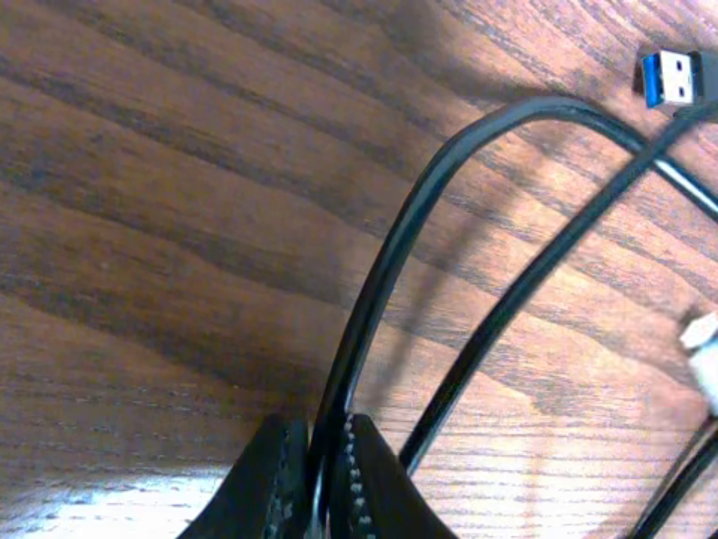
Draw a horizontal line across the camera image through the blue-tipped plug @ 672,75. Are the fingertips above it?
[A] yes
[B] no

B

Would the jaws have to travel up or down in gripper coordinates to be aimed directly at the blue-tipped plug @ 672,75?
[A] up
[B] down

A

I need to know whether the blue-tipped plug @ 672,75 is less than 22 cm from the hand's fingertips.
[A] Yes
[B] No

A

